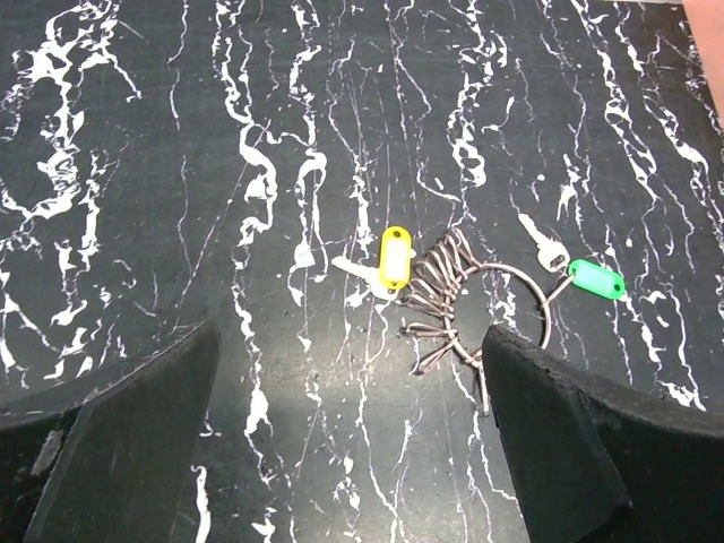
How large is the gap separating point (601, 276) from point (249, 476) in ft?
0.97

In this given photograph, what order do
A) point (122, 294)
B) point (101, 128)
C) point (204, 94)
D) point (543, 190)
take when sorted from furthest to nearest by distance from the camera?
point (543, 190), point (204, 94), point (101, 128), point (122, 294)

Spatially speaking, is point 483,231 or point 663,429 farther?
point 483,231

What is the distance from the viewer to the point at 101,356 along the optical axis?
27.9 cm

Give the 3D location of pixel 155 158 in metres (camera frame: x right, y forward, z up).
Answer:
(-0.144, 0.321, 0.084)

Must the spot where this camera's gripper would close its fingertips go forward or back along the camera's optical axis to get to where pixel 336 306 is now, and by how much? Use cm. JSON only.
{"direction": "forward", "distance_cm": 16.2}

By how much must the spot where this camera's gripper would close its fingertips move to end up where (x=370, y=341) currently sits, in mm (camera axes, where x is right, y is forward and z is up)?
(13, 159, -27)

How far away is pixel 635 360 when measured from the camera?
33.6 centimetres

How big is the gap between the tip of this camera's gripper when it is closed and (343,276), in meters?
0.17

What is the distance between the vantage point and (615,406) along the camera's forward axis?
3.04 inches

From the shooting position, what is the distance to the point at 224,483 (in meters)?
0.27

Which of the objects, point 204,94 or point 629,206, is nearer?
point 204,94

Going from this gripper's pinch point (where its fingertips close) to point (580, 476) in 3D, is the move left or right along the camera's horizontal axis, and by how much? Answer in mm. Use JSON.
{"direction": "right", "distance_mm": 45}

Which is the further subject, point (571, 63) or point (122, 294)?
point (571, 63)

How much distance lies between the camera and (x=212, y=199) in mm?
319

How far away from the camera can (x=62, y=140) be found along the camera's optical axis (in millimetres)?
313

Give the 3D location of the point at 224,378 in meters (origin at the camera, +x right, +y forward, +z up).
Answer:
(-0.084, 0.287, -0.067)

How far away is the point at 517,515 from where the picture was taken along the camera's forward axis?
0.958ft

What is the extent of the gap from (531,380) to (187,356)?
8.9 cm

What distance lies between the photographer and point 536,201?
36.1 cm

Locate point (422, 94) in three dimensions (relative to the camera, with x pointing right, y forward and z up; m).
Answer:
(0.058, 0.373, 0.152)

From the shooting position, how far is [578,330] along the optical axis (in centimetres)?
33.5

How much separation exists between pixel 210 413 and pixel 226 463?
3.2cm

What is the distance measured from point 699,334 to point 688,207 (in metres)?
0.11

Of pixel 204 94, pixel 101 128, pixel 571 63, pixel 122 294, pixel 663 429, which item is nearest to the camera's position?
pixel 663 429

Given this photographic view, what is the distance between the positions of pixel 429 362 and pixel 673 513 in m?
0.25

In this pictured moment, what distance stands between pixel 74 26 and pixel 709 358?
0.56 metres
